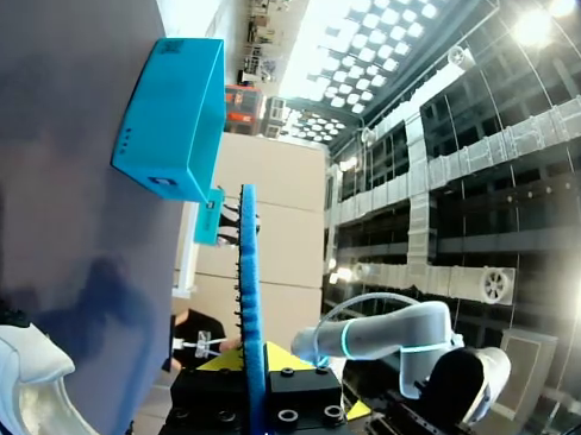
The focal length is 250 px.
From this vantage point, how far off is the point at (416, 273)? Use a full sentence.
Measured from the camera, the point at (416, 273) is 477.1 cm away.
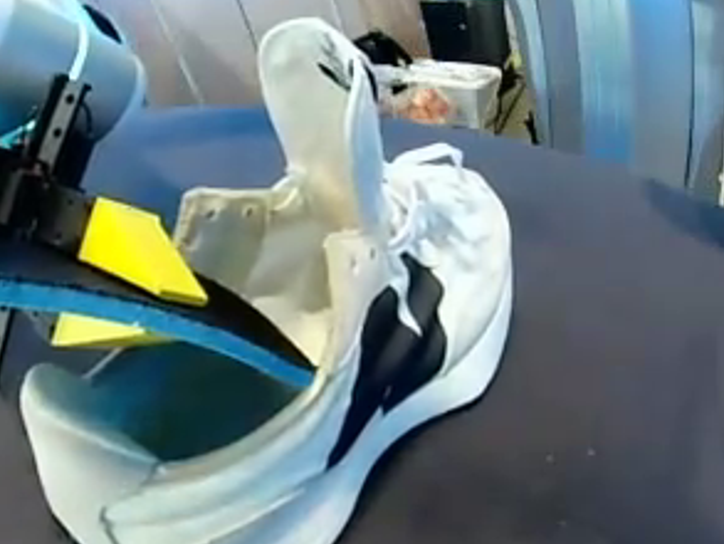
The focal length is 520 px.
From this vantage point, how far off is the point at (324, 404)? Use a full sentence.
Measured from the camera, the point at (324, 404) is 16.3 cm away.
